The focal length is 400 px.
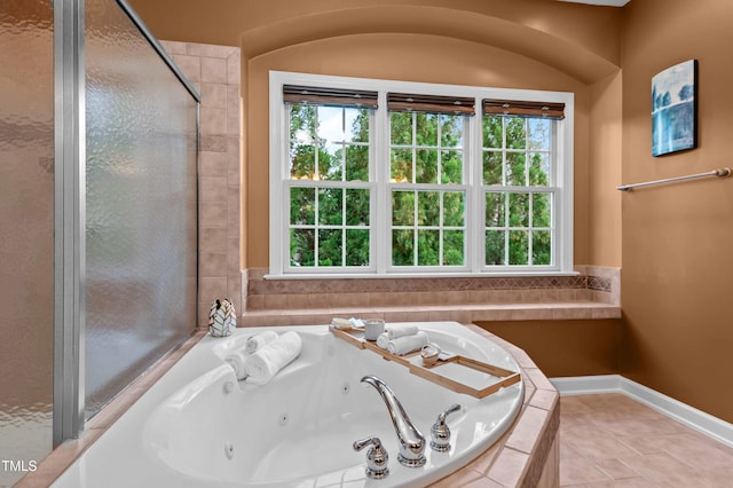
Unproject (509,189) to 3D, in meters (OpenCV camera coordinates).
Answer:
(1.14, -0.44, 3.22)

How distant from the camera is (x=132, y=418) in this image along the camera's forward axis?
1.15 meters

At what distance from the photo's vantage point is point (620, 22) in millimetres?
2965

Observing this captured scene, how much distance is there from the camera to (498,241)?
3.24 m

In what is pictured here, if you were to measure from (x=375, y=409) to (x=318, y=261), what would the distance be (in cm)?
124

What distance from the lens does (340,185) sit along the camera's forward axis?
2.99 m

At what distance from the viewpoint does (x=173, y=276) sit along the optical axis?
6.55 ft

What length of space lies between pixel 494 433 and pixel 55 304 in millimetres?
1216

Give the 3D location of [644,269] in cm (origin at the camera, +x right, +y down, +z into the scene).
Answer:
(189, 17, 274)

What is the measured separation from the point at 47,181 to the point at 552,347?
2977 millimetres

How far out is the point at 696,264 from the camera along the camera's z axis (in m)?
2.35

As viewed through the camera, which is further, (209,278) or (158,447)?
(209,278)

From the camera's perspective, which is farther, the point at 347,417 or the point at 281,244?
the point at 281,244

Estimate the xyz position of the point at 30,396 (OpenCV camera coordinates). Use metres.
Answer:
(-0.82, 0.37, 0.98)

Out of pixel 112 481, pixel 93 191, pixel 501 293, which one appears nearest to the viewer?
pixel 112 481

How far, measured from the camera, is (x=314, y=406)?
200 cm

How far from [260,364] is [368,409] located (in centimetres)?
64

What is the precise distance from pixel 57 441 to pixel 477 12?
3.06 meters

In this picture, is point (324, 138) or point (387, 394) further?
point (324, 138)

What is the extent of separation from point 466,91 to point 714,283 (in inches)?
78.2

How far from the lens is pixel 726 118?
219 cm

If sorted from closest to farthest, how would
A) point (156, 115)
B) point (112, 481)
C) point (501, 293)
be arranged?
1. point (112, 481)
2. point (156, 115)
3. point (501, 293)

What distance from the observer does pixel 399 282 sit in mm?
2982
